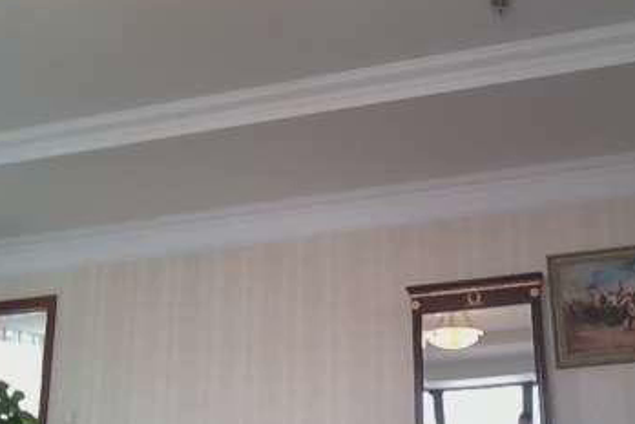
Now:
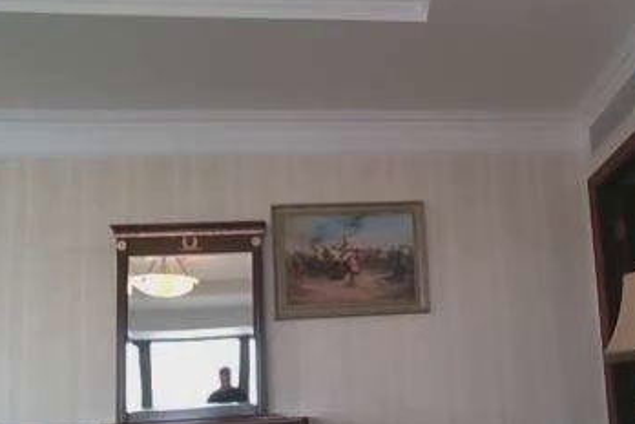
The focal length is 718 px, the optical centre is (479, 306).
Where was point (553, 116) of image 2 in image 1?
out of view
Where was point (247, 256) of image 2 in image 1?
[526, 307]
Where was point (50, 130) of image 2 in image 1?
[355, 208]
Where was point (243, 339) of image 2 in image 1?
[527, 386]
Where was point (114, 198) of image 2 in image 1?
[408, 262]
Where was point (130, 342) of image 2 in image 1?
[426, 392]
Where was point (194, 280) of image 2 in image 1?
[479, 332]
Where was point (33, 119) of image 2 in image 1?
[342, 200]
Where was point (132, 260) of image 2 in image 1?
[424, 317]
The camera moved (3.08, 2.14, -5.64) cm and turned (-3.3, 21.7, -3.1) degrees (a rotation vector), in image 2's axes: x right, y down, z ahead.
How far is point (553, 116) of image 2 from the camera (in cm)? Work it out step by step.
Same point in image 1: out of view, so can't triangulate
Depth ≈ 396.1 cm
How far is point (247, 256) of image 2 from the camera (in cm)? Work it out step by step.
Same point in image 1: (526, 307)
Lens distortion: small
Without the rotation = (526, 307) rotated by (3.3, -21.7, 3.1) degrees = (247, 259)
Shift in y = 259 - 256 = 3 px, too small to triangulate
Depth ≈ 354.9 cm
